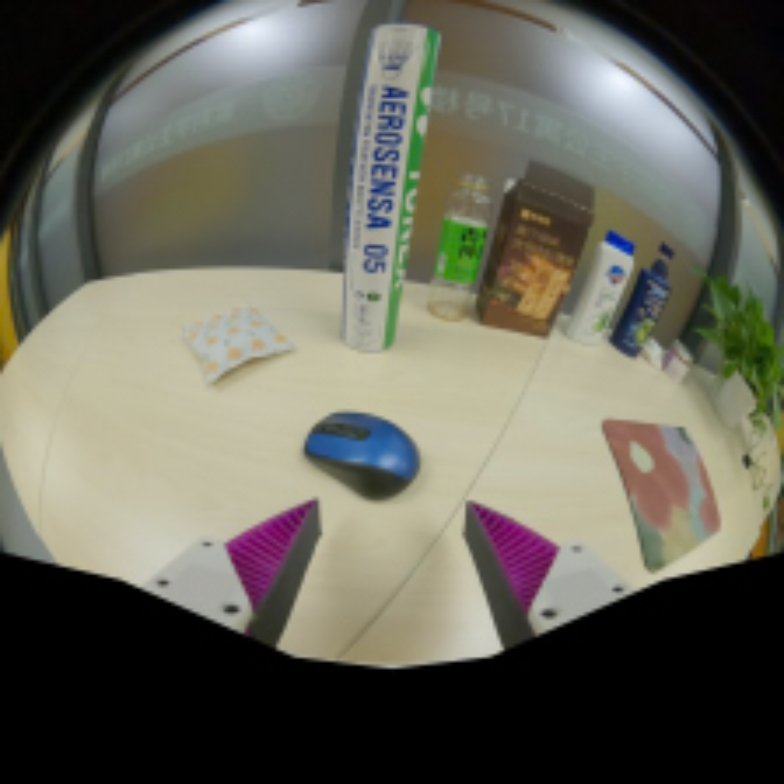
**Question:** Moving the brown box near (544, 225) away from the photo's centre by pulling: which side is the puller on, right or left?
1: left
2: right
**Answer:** 2

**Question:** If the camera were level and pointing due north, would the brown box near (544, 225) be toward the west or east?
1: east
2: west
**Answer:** 1

